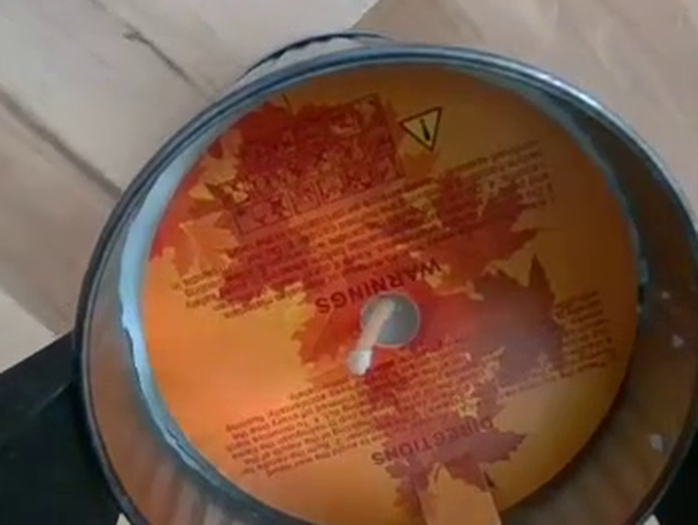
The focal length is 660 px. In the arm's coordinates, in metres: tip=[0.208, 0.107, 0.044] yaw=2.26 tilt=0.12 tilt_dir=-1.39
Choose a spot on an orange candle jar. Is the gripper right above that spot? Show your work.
Orange candle jar: pixel (394, 305)
Spot straight below the gripper: (390, 326)
Error right in the picture ~ 0.001 m
Error up in the picture ~ 0.012 m
Picture right, in the arm's axes = (cos(yaw), sin(yaw)) = (cos(2.26), sin(2.26)) = (-0.636, 0.772)
Picture up, in the arm's axes = (-sin(yaw), cos(yaw)) = (-0.772, -0.636)
Move = error right * picture right + error up * picture up = 0.001 * (-0.636, 0.772) + 0.012 * (-0.772, -0.636) = (-0.010, -0.007) m
New position = tip + move = (0.208, 0.107) + (-0.010, -0.007) = (0.198, 0.100) m
Distance to move = sqrt((-0.010)**2 + (-0.007)**2) = 0.012 m
Lined up (within 0.02 m)? 0.012 < 0.02, so yes
